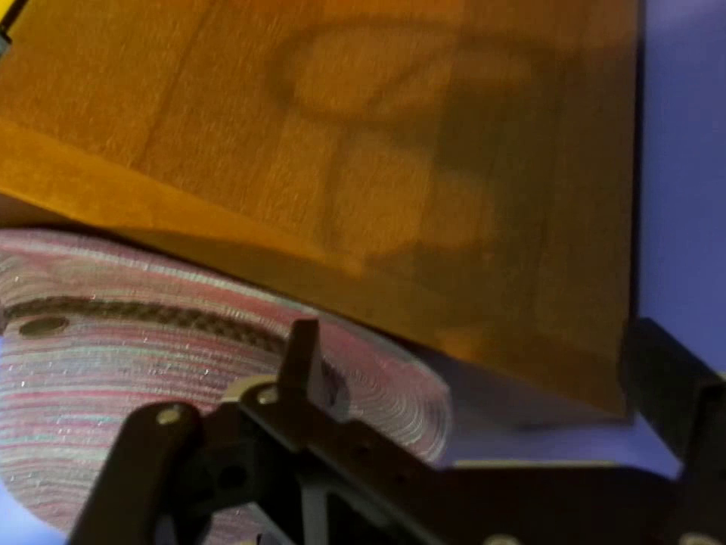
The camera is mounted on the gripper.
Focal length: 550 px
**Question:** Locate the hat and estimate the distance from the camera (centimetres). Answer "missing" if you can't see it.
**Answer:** (105, 378), 28.7 cm

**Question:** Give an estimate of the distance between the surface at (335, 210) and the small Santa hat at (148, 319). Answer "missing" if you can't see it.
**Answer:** missing

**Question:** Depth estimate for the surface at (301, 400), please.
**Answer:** about 11.4 cm

